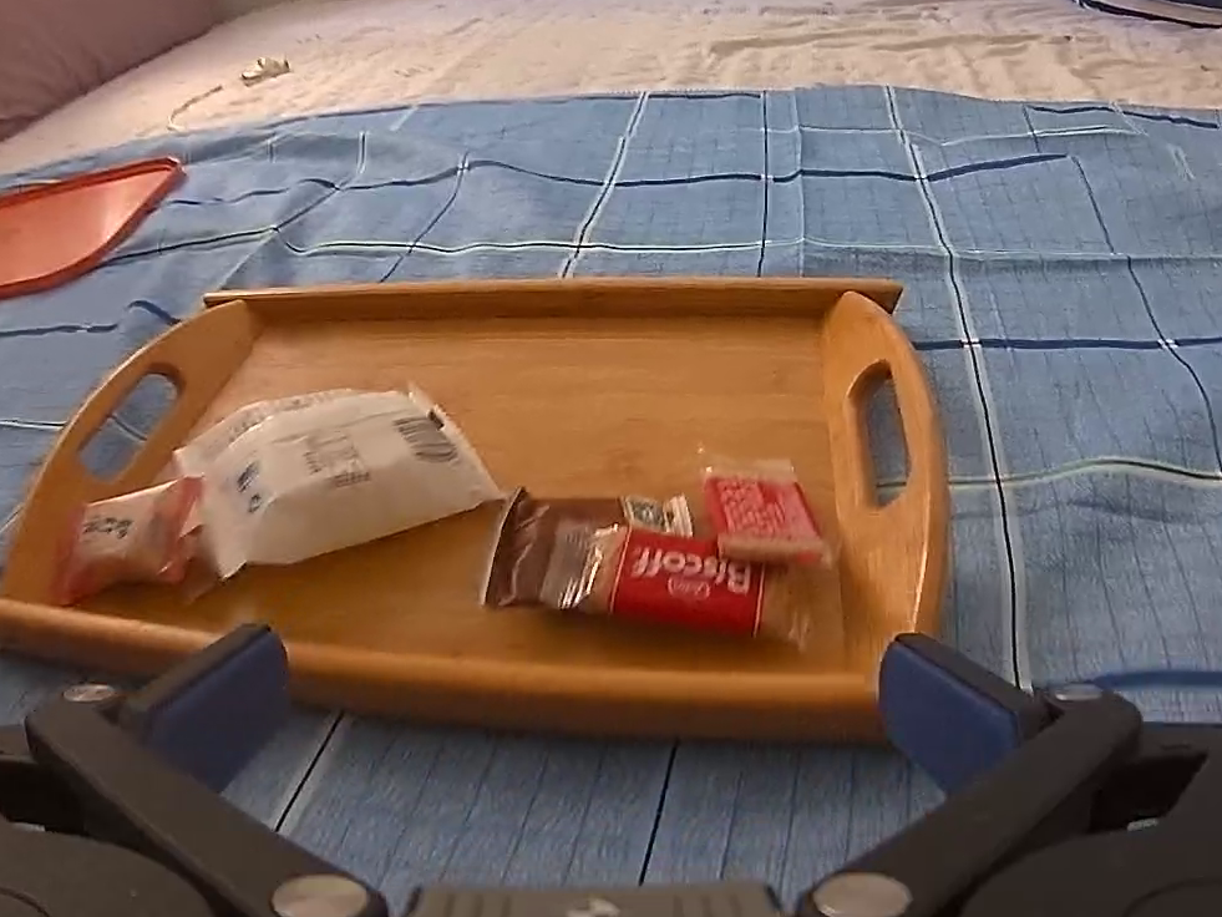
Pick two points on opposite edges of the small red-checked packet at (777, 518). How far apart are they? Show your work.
Real span ≈ 3.7 cm
Edge pixels: (707, 514), (815, 521)
Apparent span = sqrt((815 - 707)^2 + (521 - 514)^2) = 108 px
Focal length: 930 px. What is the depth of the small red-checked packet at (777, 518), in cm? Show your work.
Depth = focal length * real span / apparent span = 930 * 3.7 / 108 = 31.9 cm
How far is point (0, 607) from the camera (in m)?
0.301
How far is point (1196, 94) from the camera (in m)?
0.753
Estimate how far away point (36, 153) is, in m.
1.027
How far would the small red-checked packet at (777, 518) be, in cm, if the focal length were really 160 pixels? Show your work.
Depth = focal length * real span / apparent span = 160 * 3.7 / 108 = 5.5 cm
